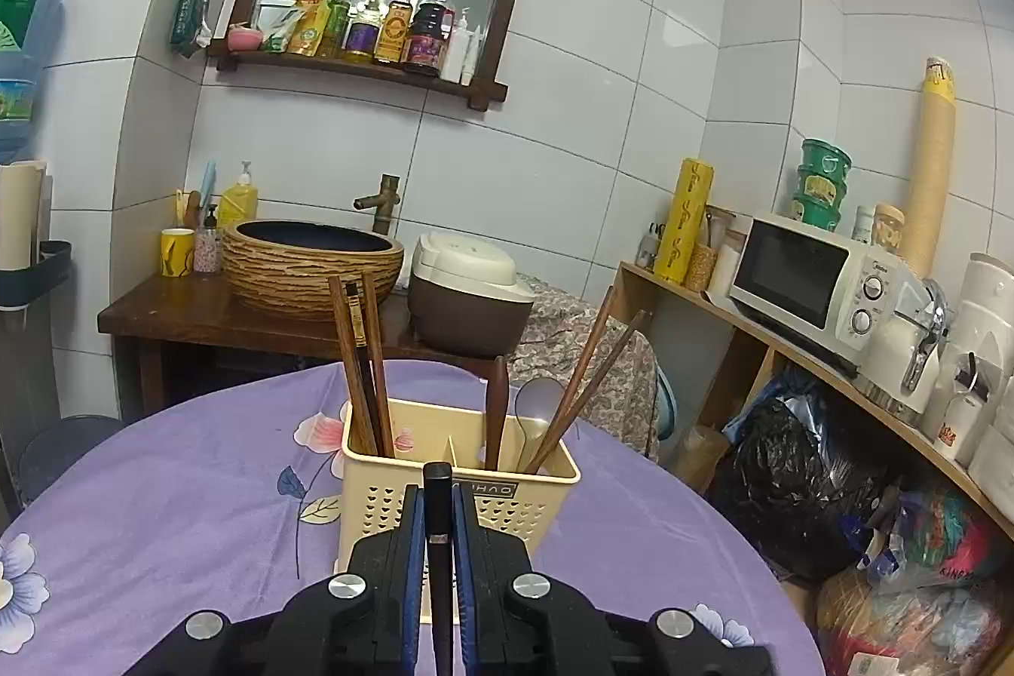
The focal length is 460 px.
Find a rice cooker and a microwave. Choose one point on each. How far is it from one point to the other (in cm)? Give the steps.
Rice cooker: pixel (469, 304), depth ≈ 78.7 cm
Microwave: pixel (816, 287), depth ≈ 73.7 cm
Difference across the image ≈ 76.6 cm
Depth difference = 78.7 - 73.7 = 5.0 cm
Straight-line distance = sqrt(difference across the image^2 + depth difference^2) = sqrt(76.6^2 + 5.0^2) = 76.8 cm
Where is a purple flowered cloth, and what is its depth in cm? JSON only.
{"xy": [180, 518], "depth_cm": 34.3}
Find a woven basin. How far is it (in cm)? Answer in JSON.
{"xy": [280, 266], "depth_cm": 75.9}
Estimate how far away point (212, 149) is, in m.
0.99
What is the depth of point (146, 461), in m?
0.39
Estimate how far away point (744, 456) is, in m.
0.76
